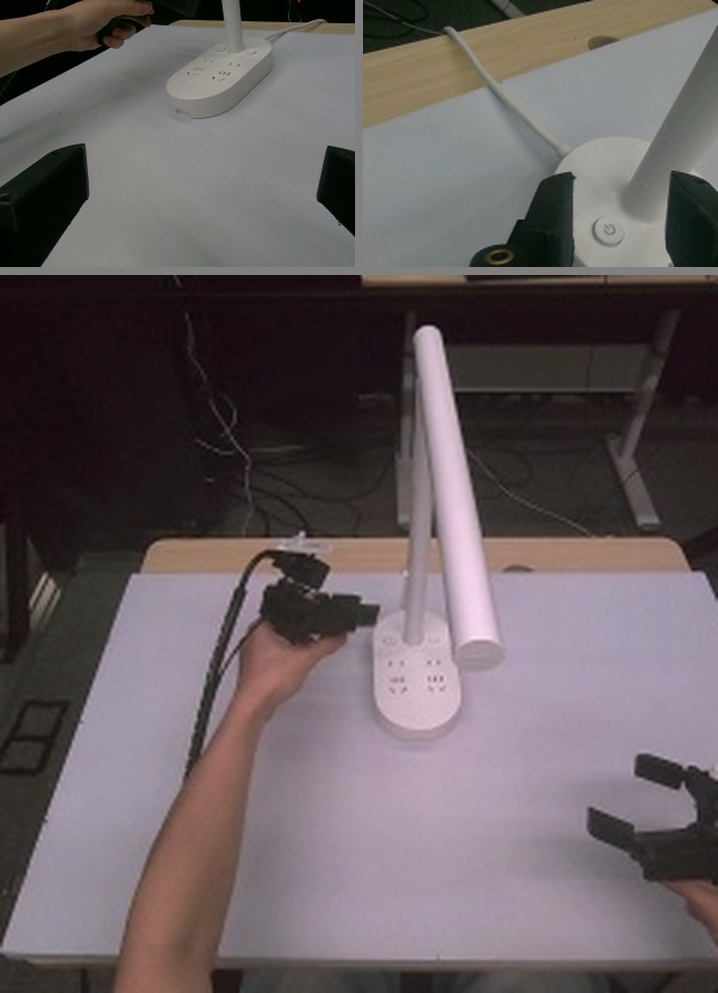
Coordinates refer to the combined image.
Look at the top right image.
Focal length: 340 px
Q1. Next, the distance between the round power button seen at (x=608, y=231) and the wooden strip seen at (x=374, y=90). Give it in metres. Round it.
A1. 0.22m

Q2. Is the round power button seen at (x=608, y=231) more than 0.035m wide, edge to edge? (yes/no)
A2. No

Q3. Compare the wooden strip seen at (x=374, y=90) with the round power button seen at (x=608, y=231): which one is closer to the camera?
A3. The round power button

